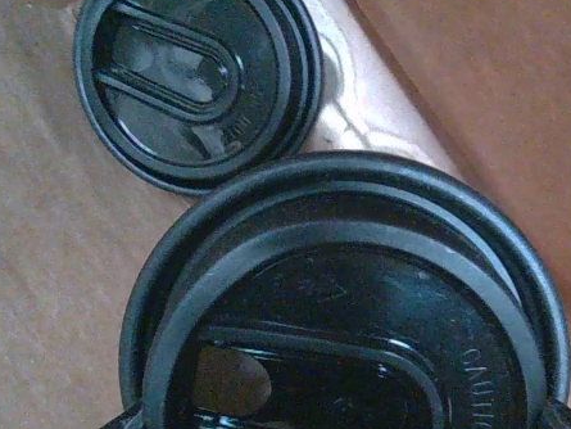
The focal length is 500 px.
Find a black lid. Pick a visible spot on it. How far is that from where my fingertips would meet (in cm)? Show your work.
Where the fingertips would meet: pixel (346, 424), depth ~ 9.6 cm
Black lid: pixel (386, 312), depth ~ 8.7 cm
Ahead = object depth - fingertip depth = 8.7 - 9.6 = -0.9 cm
Right of the fingertips ~ 0.7 cm
Down from the fingertips ~ -2.2 cm
Straight-line distance = sqrt(ahead**2 + right**2 + down**2) = sqrt((-0.9)**2 + 0.7**2 + (-2.2)**2) = 2.5 cm
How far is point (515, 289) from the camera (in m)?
0.10
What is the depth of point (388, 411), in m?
0.09
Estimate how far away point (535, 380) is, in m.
0.09
